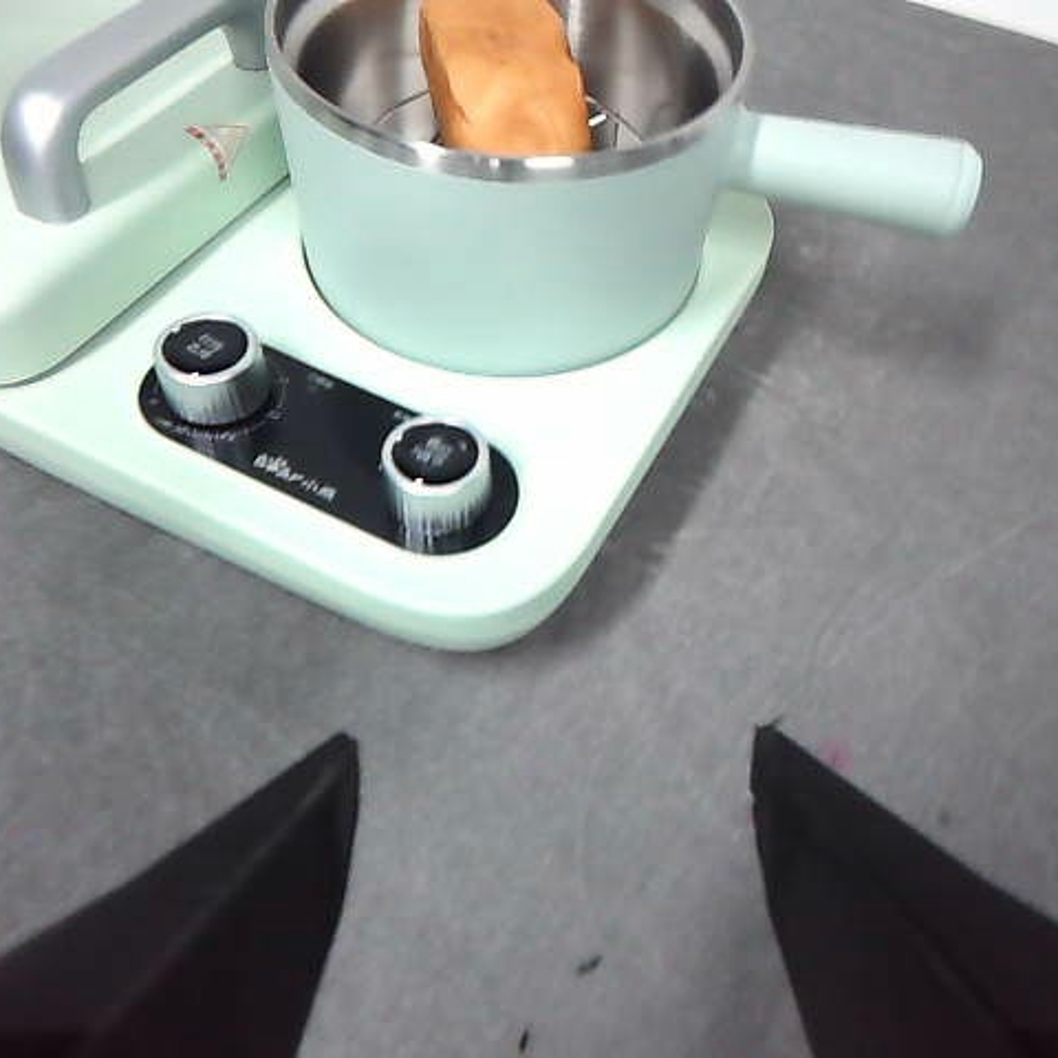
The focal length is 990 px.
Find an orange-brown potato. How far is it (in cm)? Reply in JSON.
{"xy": [503, 73], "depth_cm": 32.0}
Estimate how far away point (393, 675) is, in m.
0.340
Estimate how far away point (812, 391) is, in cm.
43.3
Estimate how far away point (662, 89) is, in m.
0.365
